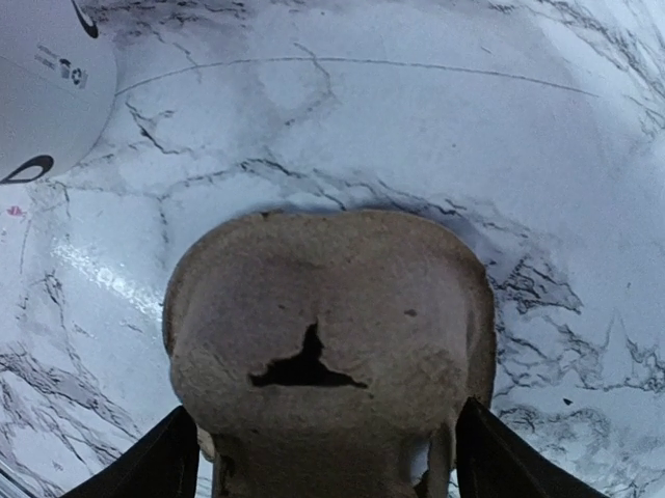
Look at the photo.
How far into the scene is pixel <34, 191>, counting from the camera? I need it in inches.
~4.1 inches
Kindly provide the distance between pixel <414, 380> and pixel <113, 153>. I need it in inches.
~4.5 inches
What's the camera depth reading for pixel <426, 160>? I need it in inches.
~4.3 inches
